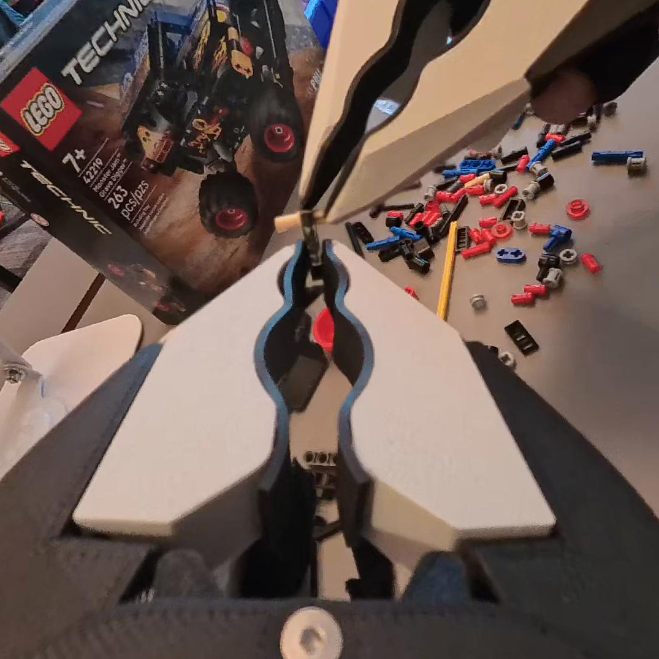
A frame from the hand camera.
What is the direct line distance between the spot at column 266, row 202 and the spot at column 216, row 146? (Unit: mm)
59

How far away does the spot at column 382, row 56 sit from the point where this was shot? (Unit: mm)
130

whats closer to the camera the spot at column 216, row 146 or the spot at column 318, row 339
spot at column 318, row 339

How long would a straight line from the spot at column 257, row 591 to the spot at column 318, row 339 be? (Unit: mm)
123

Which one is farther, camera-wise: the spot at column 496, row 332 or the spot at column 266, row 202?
spot at column 266, row 202

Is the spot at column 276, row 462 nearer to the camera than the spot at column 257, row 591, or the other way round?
spot at column 276, row 462

